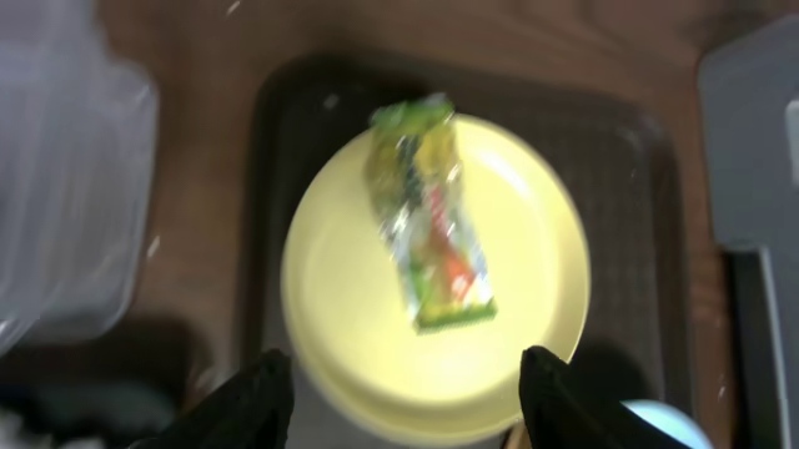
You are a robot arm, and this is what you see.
- Before approaching the round yellow plate at (426, 387), how far must I move horizontally and vertically to be lined up?
[a] right by 14 millimeters and down by 118 millimeters [b] right by 14 millimeters and up by 118 millimeters
- a
